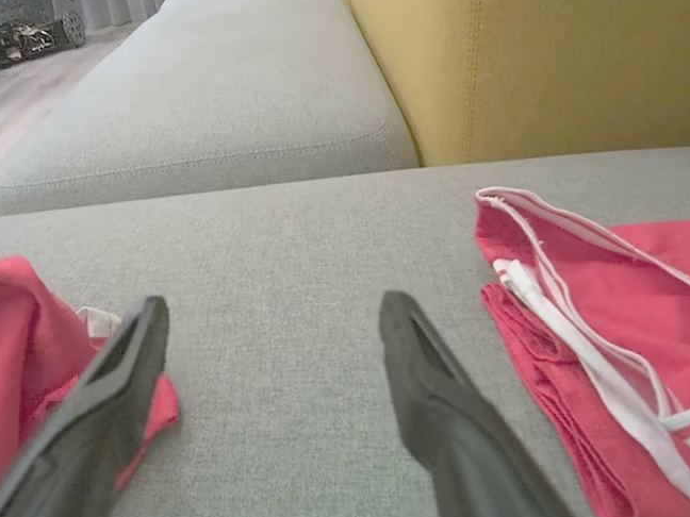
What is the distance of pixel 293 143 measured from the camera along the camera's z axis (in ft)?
2.03

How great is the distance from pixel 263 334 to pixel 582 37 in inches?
16.76

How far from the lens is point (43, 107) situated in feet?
6.70

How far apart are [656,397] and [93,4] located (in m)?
4.05

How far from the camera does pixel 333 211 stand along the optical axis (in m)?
0.39

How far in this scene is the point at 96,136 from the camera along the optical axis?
25.46 inches

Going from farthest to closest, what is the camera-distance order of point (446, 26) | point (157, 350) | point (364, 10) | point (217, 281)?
point (364, 10), point (446, 26), point (217, 281), point (157, 350)

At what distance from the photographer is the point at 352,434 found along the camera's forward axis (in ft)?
0.75

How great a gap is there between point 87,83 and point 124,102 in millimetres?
214

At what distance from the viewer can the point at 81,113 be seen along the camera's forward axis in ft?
2.33

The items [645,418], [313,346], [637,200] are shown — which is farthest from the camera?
[637,200]

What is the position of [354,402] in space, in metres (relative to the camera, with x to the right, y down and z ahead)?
(0.004, 0.066, 0.242)

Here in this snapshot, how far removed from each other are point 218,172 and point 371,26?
537 millimetres

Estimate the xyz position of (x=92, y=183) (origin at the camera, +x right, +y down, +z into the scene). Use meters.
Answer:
(-0.308, -0.093, 0.605)

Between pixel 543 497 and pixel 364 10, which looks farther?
pixel 364 10

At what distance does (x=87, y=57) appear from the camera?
273.8 cm

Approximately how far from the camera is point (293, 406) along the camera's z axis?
24.1cm

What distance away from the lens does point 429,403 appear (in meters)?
0.09

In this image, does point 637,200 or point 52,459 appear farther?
point 637,200

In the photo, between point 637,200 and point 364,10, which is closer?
point 637,200

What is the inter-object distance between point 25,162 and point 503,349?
634mm

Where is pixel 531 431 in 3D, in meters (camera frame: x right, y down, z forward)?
(0.076, 0.072, 0.227)

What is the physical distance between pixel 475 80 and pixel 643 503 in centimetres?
44.6
